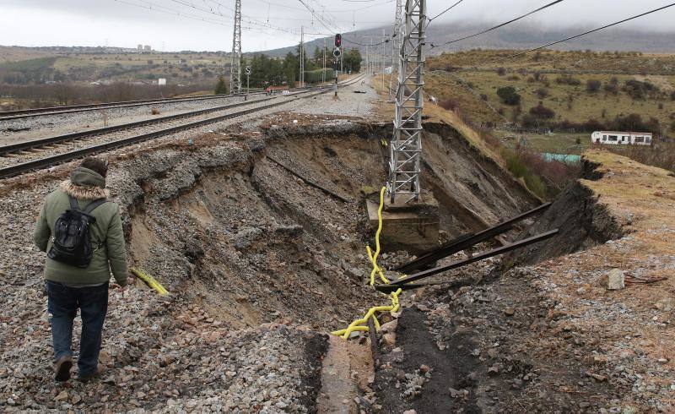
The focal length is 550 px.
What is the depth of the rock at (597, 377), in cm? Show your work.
Endpoints: (584, 373), (606, 380)
True span ≈ 22.4 cm
Apparent span = √((606 − 584)² + (380 − 373)²) = 23 px
Distance from the camera = focal length × true span ÷ apparent span = 550 × 22.4 ÷ 23 = 535.7 cm
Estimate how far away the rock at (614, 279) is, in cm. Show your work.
Endpoints: (614, 268), (614, 290)
True span ≈ 27.7 cm
Apparent span = 290 − 268 = 22 px
Distance from the camera = focal length × true span ÷ apparent span = 550 × 27.7 ÷ 22 = 692.5 cm
